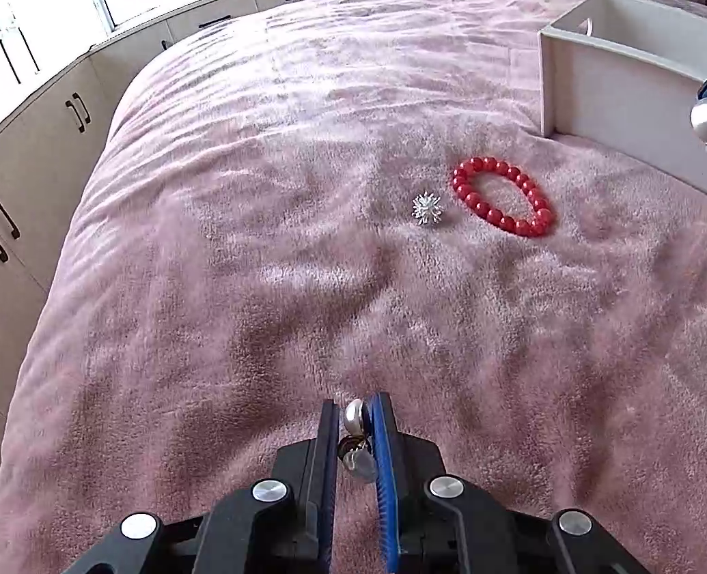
In this image, the depth of the spot at pixel (664, 531) is roughly 4.5 in.
In camera coordinates, the spot at pixel (673, 366) has a depth of 6.2 in.
The spot at pixel (339, 53) appears at a camera distance of 18.1 in.
Relative to the camera, the spot at pixel (567, 102) sits at a depth of 11.1 in.
Relative to the camera, the spot at pixel (33, 278) sits at a depth of 29.8 in.
